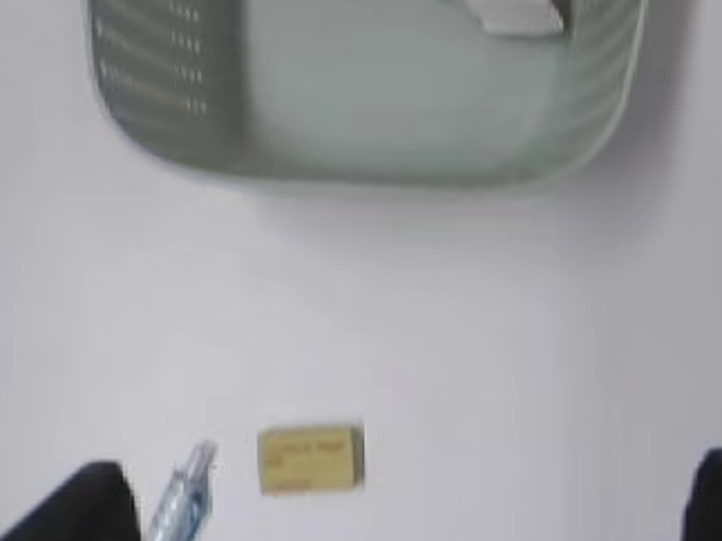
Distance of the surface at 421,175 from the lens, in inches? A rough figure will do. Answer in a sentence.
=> The depth is 15 in.
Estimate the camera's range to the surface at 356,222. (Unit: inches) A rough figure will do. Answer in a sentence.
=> It's about 15 in away.
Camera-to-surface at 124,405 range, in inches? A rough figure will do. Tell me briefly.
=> Close to 15 in.
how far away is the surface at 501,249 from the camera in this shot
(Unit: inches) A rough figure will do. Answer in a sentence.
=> I'd estimate 15 in.
